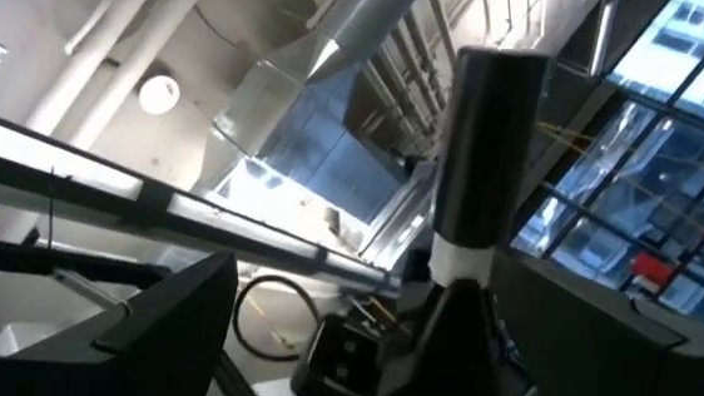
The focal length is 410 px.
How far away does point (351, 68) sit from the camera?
6.939ft

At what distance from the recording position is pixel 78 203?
1086mm

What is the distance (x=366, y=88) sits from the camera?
9.525ft

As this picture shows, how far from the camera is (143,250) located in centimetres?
203.7

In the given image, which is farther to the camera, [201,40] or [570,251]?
[570,251]

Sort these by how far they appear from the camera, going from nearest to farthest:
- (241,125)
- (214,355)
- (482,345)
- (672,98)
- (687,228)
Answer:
(214,355) → (482,345) → (241,125) → (687,228) → (672,98)

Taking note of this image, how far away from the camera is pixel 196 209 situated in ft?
4.863

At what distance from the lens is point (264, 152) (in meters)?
1.940

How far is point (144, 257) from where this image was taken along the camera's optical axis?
2034 mm

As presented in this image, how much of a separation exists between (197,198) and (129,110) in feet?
2.752

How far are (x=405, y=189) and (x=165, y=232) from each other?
2321 mm

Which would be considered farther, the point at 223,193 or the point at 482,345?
the point at 223,193

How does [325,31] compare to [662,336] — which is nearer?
[662,336]

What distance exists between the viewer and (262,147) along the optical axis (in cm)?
191.3

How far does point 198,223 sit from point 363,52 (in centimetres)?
125.9

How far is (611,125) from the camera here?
419.7cm

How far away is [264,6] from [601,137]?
11.951 ft

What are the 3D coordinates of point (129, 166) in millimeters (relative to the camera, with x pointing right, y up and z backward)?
(-1181, 170, -2110)

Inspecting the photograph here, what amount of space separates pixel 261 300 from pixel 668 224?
364.5 centimetres

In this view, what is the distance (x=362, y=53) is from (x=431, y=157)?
5.772ft

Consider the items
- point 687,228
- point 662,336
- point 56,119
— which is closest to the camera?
point 662,336

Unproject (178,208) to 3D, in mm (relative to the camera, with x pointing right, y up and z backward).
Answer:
(-609, -37, -1404)

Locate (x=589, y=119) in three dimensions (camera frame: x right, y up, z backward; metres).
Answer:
(2.449, 0.810, -4.314)
